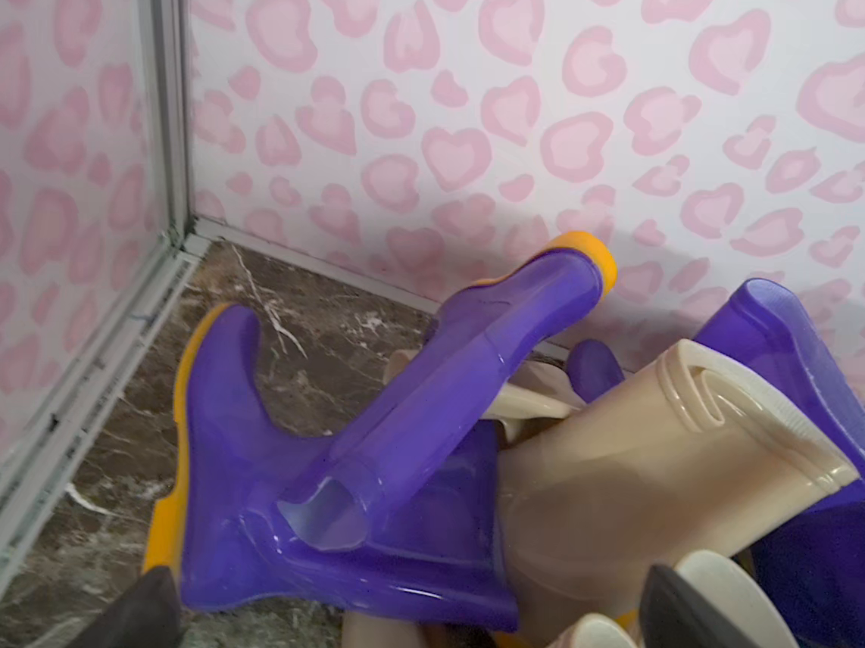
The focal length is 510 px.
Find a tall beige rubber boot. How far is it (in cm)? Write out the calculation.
Position in the image: (692, 457)
Opposite edges: (507, 571), (786, 398)
Apparent size = √((786 - 507)² + (571 - 398)²) = 328 px
True size ≈ 22.6 cm
Depth = focal length · true size / apparent size = 510 · 22.6 / 328 = 35.1 cm
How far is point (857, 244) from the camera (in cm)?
52.4
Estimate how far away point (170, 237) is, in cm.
62.9
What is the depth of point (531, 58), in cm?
45.5
